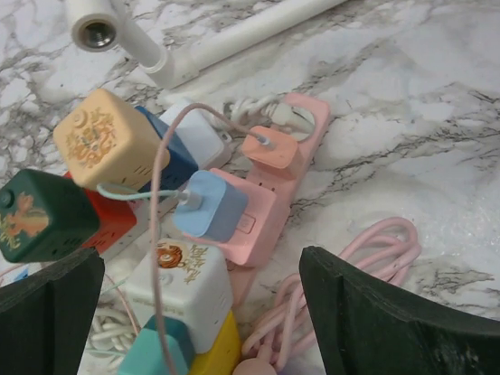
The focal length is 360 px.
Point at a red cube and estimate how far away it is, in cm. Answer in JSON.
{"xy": [117, 216], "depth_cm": 32.8}
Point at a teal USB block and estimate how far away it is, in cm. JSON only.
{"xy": [143, 374], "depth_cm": 20.2}
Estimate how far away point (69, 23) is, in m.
0.254
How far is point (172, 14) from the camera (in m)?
0.422
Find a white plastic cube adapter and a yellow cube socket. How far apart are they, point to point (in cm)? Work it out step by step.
White plastic cube adapter: at (193, 273), depth ≈ 23.5 cm
Yellow cube socket: at (107, 142), depth ≈ 24.1 cm
Offset in the image plane ≈ 10.6 cm
Depth offset = 24.1 - 23.5 = 0.6 cm
Total distance = √(offset in the image plane² + depth offset²) = √(10.6² + 0.6²) = 10.6 cm
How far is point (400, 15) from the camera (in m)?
0.327
